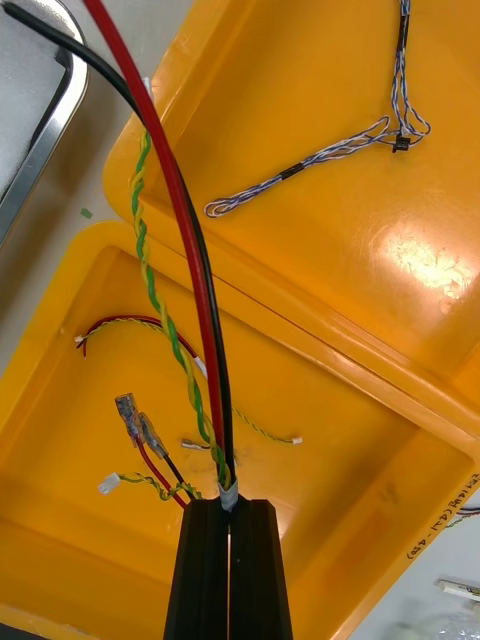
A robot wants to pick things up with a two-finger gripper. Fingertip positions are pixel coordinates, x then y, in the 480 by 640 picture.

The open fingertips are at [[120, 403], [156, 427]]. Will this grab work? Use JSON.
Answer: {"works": false, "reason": "too_narrow"}

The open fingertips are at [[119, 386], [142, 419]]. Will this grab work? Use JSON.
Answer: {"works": false, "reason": "finger_hits_object"}

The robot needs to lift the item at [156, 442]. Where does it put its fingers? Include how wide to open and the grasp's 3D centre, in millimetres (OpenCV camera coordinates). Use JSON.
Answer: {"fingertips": [[107, 436], [176, 408]], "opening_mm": 61, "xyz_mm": [-73, 84, 322]}

